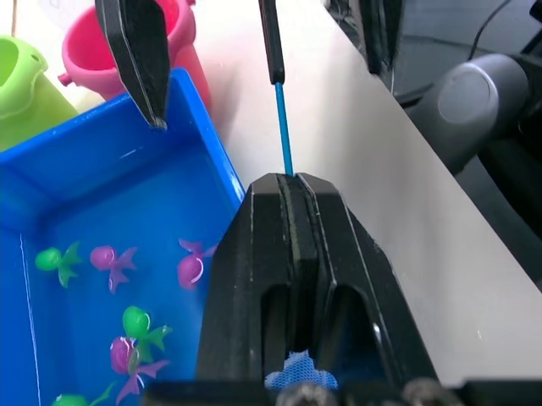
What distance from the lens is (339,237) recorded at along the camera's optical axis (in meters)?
0.064

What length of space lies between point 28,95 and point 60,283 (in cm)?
16.2

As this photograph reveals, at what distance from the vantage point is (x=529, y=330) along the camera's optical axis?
20.9 centimetres

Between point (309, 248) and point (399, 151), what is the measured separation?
0.837 feet

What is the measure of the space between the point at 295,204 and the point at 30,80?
31.5 cm

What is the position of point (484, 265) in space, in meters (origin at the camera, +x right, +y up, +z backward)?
(0.153, -0.046, -0.230)

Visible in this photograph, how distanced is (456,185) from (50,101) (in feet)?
1.176

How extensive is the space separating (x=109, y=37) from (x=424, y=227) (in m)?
0.235

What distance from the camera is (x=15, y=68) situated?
0.275m

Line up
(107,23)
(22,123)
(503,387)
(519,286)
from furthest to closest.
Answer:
(22,123)
(519,286)
(107,23)
(503,387)

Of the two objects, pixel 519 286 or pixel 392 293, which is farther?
pixel 519 286

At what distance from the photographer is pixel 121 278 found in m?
0.249

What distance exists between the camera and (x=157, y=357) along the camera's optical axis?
0.216 metres

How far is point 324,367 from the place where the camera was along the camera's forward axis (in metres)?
0.066

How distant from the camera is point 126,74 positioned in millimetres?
113

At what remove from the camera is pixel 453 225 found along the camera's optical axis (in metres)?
0.248

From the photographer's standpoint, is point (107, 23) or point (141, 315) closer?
point (107, 23)

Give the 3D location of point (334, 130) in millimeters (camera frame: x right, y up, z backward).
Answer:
(61, 66, -310)

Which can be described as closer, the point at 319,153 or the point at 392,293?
the point at 392,293

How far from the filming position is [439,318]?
0.714 ft

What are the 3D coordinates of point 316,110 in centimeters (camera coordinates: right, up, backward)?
(4.7, 8.9, -32.6)

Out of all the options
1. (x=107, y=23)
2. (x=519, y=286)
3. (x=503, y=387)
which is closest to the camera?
(x=503, y=387)

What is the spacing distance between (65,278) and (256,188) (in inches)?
9.77
